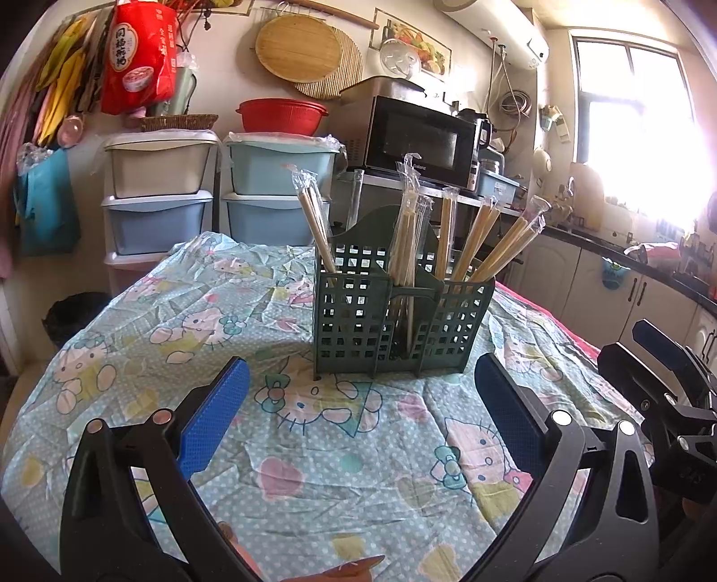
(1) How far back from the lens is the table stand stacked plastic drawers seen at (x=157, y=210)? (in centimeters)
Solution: about 56.2 centimetres
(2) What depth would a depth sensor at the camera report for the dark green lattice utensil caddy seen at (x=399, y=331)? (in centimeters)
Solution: about 26.4 centimetres
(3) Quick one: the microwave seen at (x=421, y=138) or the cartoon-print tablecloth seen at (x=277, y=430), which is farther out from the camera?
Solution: the microwave
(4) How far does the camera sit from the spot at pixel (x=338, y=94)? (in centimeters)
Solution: about 97.4 centimetres
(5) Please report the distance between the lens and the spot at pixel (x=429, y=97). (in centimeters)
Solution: about 124.4 centimetres
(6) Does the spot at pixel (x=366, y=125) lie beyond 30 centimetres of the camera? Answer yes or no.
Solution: yes
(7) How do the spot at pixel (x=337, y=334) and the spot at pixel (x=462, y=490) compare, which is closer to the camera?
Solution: the spot at pixel (x=462, y=490)
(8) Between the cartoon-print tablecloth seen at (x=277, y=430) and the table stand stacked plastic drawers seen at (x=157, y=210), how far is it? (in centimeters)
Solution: about 66.8 centimetres
